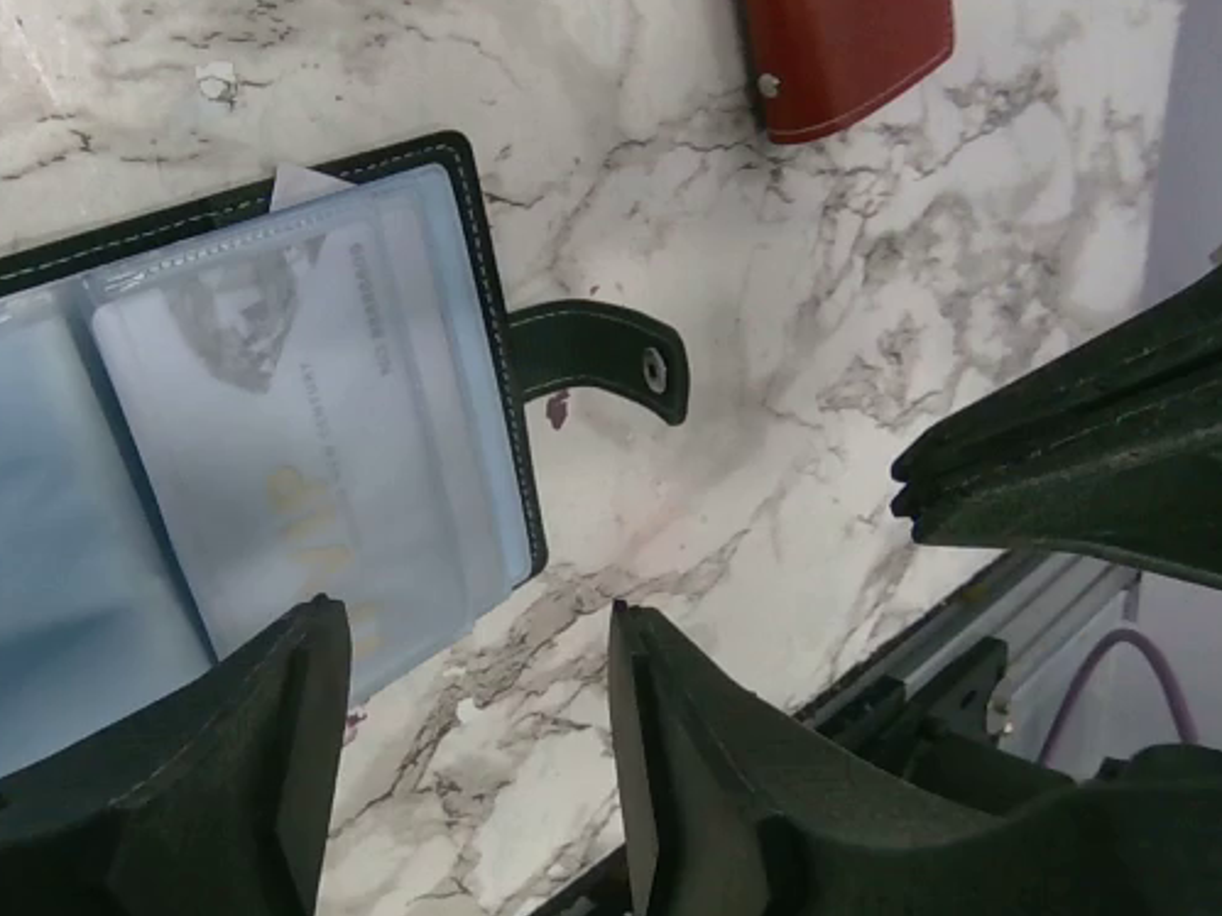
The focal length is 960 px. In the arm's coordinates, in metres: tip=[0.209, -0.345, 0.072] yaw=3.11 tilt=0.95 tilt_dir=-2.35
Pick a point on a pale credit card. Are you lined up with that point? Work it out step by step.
Pale credit card: at (329, 434)
Going straight down, the gripper lands at: (317, 566)
Gap right in the image ≈ 0.004 m
Gap up in the image ≈ 0.025 m
Image right, in the arm's axes = (cos(yaw), sin(yaw)) = (cos(3.11), sin(3.11)) = (-1.000, 0.032)
Image up, in the arm's axes = (-sin(yaw), cos(yaw)) = (-0.032, -1.000)
Move = gap right × image right + gap up × image up = 0.004 × (-1.000, 0.032) + 0.025 × (-0.032, -1.000) = (-0.005, -0.025) m
Target = tip + move = (0.209, -0.345) + (-0.005, -0.025) = (0.204, -0.370) m
Length of the move = √((-0.005)² + (-0.025)²) = 0.025 m
Lined up (within 0.02 m)? 0.025 ≥ 0.02, so no
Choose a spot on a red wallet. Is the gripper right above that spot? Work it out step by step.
Red wallet: at (843, 6)
Going straight down, the gripper lands at: (317, 566)
Gap right in the image ≈ 0.150 m
Gap up in the image ≈ 0.122 m
Image right, in the arm's axes = (cos(yaw), sin(yaw)) = (cos(3.11), sin(3.11)) = (-1.000, 0.032)
Image up, in the arm's axes = (-sin(yaw), cos(yaw)) = (-0.032, -1.000)
Move = gap right × image right + gap up × image up = 0.150 × (-1.000, 0.032) + 0.122 × (-0.032, -1.000) = (-0.154, -0.117) m
Target = tip + move = (0.209, -0.345) + (-0.154, -0.117) = (0.055, -0.462) m
Length of the move = √((-0.154)² + (-0.117)²) = 0.193 m
Lined up (within 0.02 m)? 0.193 ≥ 0.02, so no
